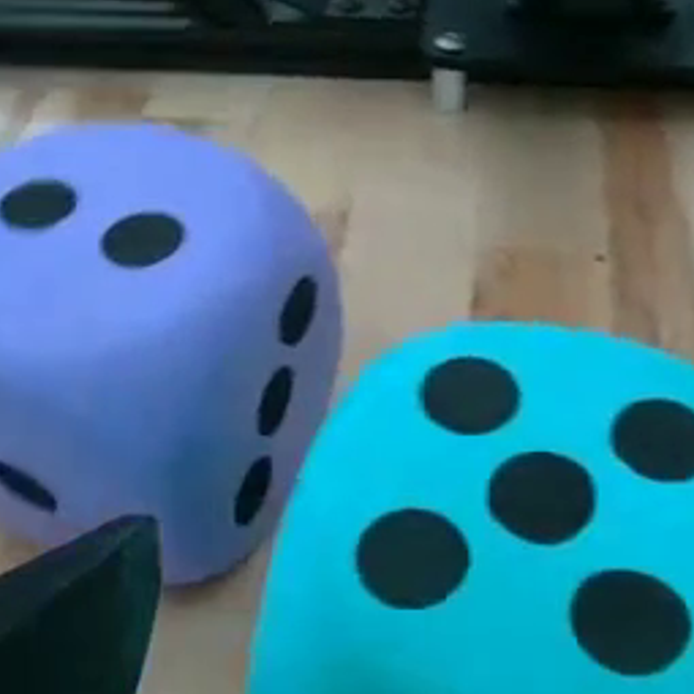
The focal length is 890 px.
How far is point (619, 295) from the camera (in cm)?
27.9
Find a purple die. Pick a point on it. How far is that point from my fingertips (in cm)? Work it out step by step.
Where the fingertips would meet: at (486, 556), depth ≈ 10.9 cm
Purple die: at (88, 336), depth ≈ 16.6 cm
Forward = object depth − fingertip depth = 16.6 − 10.9 = 5.7 cm
Right of the fingertips ≈ -6.9 cm
Down from the fingertips ≈ -3.2 cm
Total distance = √(forward² + right² + down²) = √(5.7² + (-6.9)² + (-3.2)²) = 9.5 cm
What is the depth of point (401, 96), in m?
0.354
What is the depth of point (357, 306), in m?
0.279
